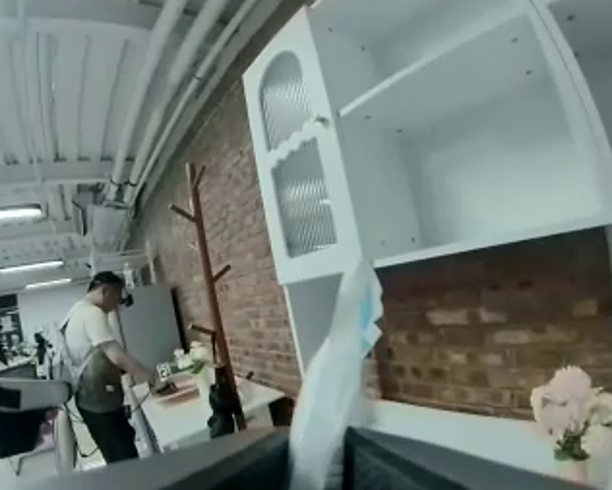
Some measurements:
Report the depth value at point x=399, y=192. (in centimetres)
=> 68.2 cm from the camera.
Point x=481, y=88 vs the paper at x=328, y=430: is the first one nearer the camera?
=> no
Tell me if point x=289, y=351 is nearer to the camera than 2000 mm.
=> yes
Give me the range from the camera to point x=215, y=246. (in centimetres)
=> Looks like 180.5 cm.
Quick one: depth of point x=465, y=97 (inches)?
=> Approximately 21.9 in.
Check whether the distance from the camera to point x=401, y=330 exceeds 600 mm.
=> yes
